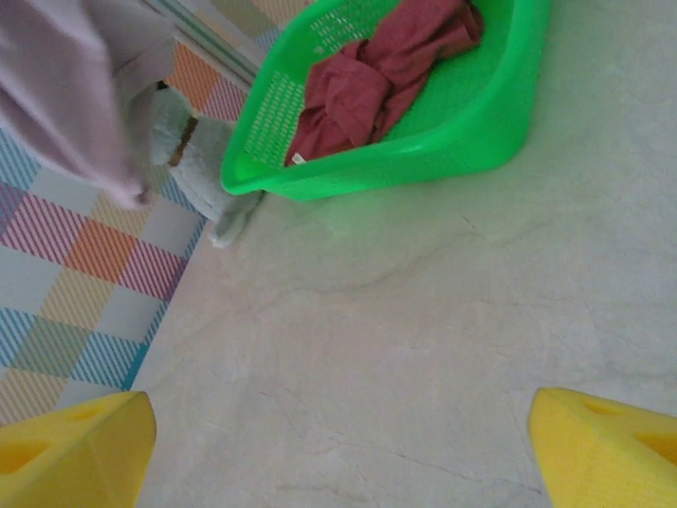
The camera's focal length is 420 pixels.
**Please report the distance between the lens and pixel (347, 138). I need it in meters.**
0.466

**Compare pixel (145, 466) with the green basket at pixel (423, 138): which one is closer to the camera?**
pixel (145, 466)

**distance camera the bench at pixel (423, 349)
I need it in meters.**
0.329

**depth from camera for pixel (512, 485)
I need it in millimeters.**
248

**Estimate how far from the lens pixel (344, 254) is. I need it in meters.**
0.442

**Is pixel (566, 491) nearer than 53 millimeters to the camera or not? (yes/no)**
no

